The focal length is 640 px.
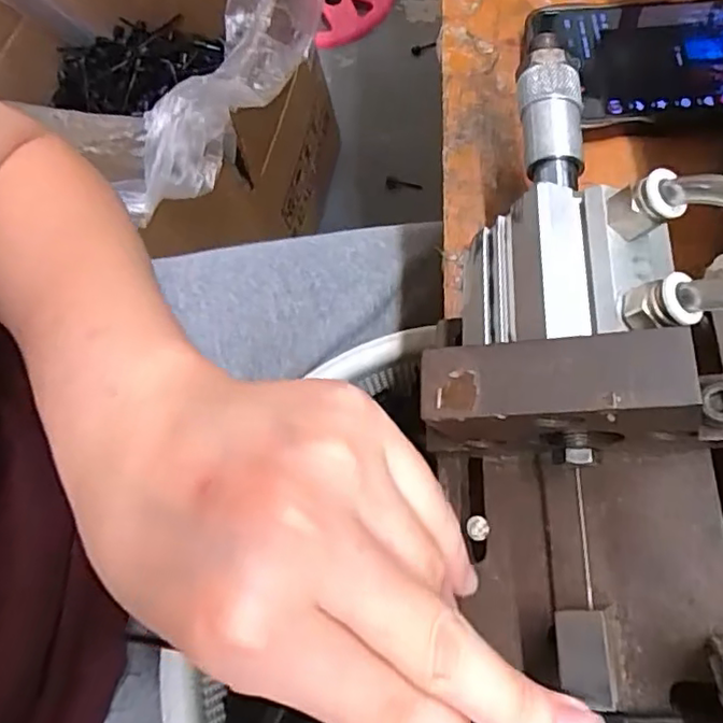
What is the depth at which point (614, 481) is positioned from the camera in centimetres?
21.3

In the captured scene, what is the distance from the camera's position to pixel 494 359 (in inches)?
6.66

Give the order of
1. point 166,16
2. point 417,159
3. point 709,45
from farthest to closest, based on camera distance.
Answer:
1. point 417,159
2. point 166,16
3. point 709,45

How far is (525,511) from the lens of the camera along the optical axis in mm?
223

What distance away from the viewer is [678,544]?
0.659 feet

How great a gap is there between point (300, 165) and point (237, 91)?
34.4cm

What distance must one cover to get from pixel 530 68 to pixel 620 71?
96 millimetres

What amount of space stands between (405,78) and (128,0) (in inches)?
19.25

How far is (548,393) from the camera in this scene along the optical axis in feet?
0.525

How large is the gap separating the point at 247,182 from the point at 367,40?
60.6cm

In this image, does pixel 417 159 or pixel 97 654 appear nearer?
pixel 97 654

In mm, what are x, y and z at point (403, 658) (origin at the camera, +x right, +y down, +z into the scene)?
(11, 66, 157)

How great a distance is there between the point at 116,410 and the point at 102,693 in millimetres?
251

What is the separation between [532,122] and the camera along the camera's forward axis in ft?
0.722

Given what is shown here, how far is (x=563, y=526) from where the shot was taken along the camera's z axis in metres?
0.215

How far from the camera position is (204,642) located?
0.470ft

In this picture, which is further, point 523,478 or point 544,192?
point 523,478

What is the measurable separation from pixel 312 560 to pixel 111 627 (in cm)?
28.0

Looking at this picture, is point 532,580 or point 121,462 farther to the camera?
point 532,580

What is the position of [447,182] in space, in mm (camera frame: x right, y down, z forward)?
(42, -86, 295)

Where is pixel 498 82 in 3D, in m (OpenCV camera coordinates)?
(0.071, -0.144, 0.307)

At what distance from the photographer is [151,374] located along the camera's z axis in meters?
0.194

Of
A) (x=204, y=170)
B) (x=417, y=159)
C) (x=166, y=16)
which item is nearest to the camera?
(x=204, y=170)
